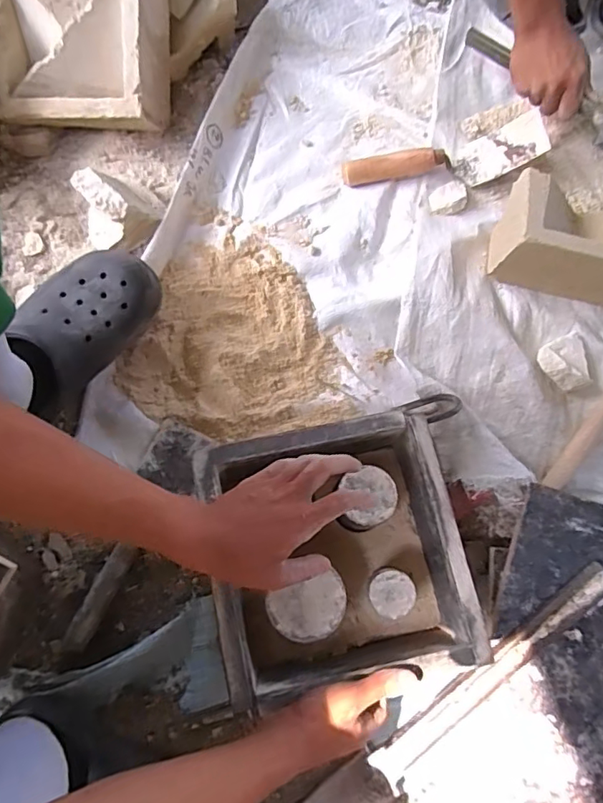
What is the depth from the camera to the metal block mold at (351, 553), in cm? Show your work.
Opposite edges: (323, 425), (366, 674)
Physical size across the view ≈ 26.1 cm
Size in pixels = √((366 - 323)² + (674 - 425)²) = 253 px
Focal length ≈ 520 px
Distance = focal length × physical size / size in pixels = 520 × 26.1 / 253 = 53.6 cm
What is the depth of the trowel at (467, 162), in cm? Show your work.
Opposite edges: (347, 186), (546, 131)
Physical size across the view ≈ 27.8 cm
Size in pixels = √((546 - 347)² + (186 - 131)²) = 206 px
Distance = focal length × physical size / size in pixels = 520 × 27.8 / 206 = 70.2 cm
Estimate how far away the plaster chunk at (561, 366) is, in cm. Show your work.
Opposite edges: (554, 339), (576, 391)
Physical size across the view ≈ 7.1 cm
Size in pixels = √((576 - 554)² + (391 - 339)²) = 56 px
Distance = focal length × physical size / size in pixels = 520 × 7.1 / 56 = 65.9 cm
